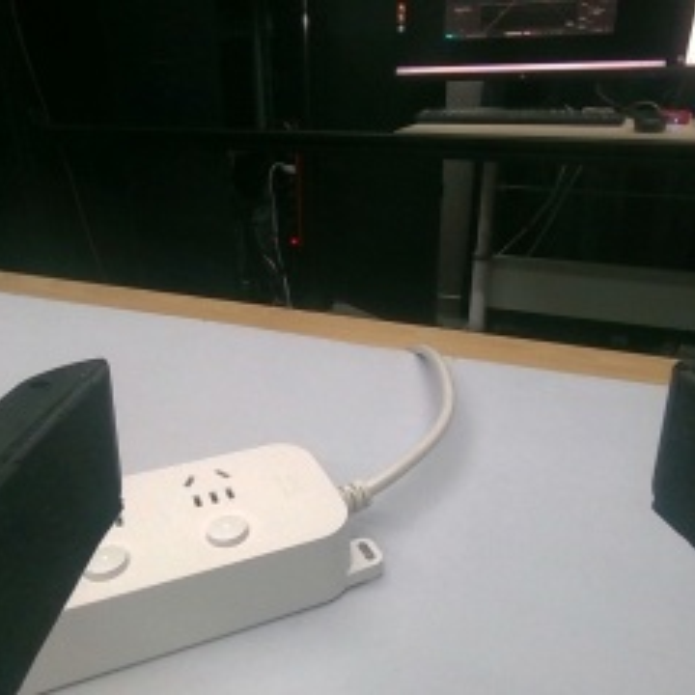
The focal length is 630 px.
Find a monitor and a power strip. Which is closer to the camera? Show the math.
Monitor: at (470, 39), depth ≈ 155.7 cm
Power strip: at (227, 551), depth ≈ 21.7 cm
Compare the depths: 21.7 < 155.7
Closer to the camera: power strip
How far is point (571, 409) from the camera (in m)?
0.372
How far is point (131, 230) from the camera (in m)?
1.647
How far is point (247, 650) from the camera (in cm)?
21.8
